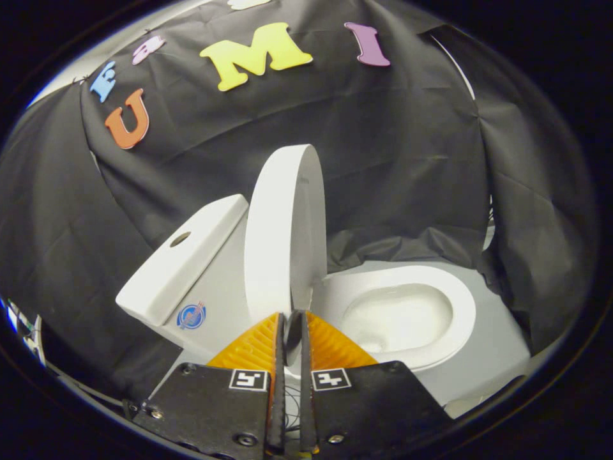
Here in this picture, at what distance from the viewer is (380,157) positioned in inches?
31.95

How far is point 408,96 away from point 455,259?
90.4 centimetres

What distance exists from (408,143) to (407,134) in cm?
4.9

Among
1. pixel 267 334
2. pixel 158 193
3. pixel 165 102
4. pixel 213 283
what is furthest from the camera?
pixel 158 193

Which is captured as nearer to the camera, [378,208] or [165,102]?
[165,102]

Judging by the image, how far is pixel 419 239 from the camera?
0.98 meters

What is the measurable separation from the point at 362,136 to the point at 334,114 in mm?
157

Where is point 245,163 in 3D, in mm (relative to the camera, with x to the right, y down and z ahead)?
(-249, -315, 786)

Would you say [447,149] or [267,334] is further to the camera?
[447,149]

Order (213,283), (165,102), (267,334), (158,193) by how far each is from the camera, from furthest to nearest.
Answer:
(158,193) → (165,102) → (213,283) → (267,334)

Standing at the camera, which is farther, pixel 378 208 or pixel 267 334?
pixel 378 208

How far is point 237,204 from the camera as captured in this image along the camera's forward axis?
0.41 meters

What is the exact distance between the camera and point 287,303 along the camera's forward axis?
0.410 feet

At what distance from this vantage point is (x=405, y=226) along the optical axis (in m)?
0.98

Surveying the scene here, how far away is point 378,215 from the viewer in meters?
0.99

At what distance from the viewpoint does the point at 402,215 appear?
0.96 metres

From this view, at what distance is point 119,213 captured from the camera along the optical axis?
697mm

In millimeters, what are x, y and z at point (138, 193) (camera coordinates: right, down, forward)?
(-806, -206, 733)

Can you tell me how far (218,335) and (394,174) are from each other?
94.7 cm

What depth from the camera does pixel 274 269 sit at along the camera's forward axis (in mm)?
125

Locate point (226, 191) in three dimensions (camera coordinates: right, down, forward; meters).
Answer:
(-0.353, -0.195, 0.851)

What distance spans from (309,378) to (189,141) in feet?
3.03

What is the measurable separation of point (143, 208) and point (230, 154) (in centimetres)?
54.0
